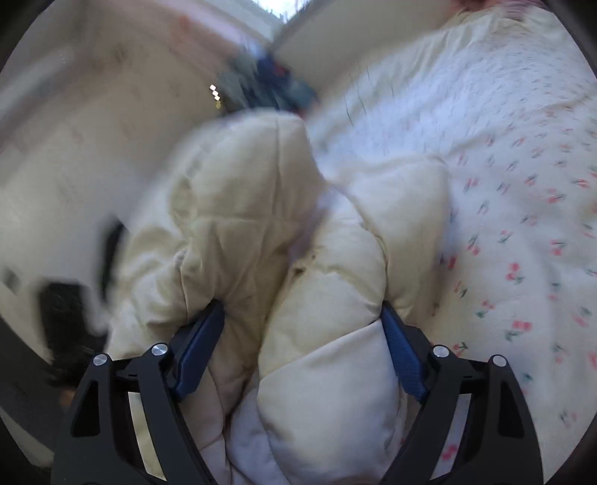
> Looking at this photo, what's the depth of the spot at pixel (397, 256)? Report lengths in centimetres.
11.3
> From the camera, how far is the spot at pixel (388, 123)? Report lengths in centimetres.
40.4
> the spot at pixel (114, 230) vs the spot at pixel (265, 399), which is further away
spot at pixel (114, 230)
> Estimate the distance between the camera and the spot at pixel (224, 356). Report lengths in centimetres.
10.3
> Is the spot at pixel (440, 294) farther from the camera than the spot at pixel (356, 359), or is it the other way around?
spot at pixel (440, 294)
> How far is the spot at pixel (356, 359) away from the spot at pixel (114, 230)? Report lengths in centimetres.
91.2
